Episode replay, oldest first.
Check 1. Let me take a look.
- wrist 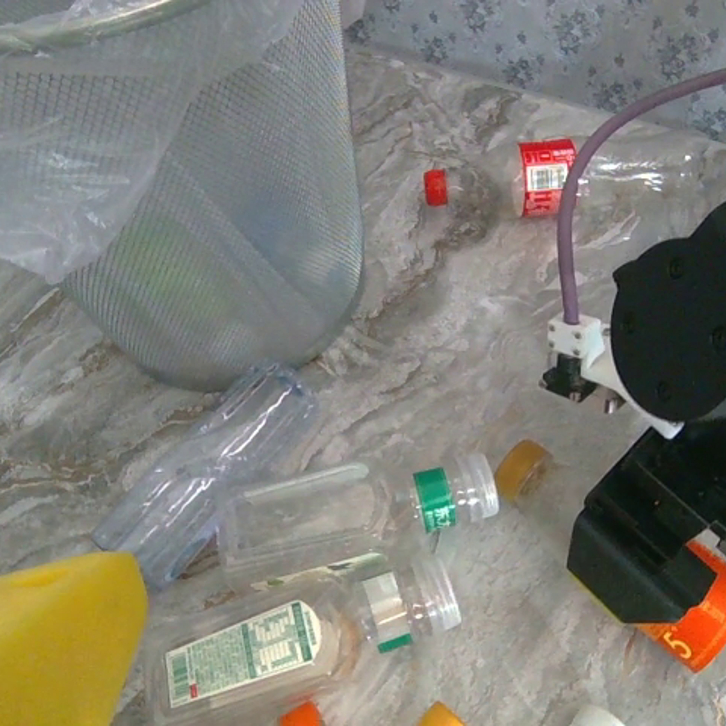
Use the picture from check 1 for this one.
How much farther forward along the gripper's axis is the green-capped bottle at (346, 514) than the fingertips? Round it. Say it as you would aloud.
Nineteen centimetres

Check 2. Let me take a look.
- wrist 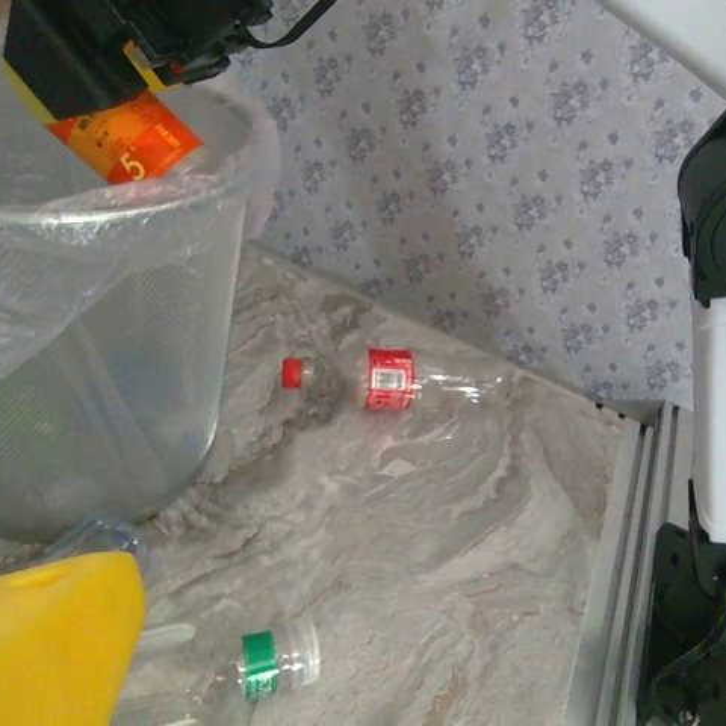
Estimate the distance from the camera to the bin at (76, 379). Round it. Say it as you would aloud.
Thirty-four centimetres

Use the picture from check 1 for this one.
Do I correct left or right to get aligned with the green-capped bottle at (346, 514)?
Left

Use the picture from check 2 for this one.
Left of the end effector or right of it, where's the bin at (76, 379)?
Left

